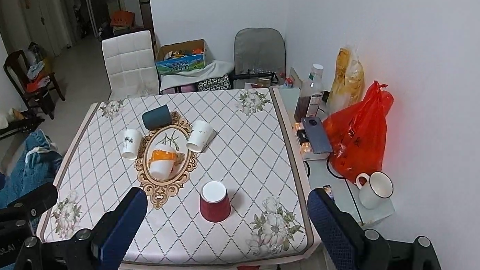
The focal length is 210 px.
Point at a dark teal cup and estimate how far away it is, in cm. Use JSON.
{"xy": [157, 116], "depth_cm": 75.8}
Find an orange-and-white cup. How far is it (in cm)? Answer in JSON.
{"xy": [162, 161], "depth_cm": 60.5}
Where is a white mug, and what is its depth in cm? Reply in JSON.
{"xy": [374, 190], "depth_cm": 50.9}
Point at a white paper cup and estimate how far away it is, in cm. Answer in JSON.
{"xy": [131, 144], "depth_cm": 66.3}
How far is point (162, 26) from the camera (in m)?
1.407
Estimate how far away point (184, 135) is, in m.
0.763
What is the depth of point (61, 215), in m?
0.504
